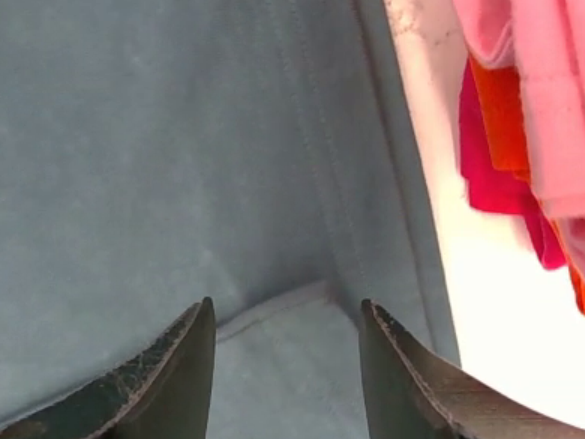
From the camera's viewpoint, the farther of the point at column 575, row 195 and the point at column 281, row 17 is the point at column 281, row 17.
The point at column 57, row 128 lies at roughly 16.7 cm from the camera.
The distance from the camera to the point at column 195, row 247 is 17.3 cm.
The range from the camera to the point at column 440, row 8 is 15.9 cm.
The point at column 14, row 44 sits 16.3 cm from the camera.
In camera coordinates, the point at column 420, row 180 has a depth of 16.7 cm.
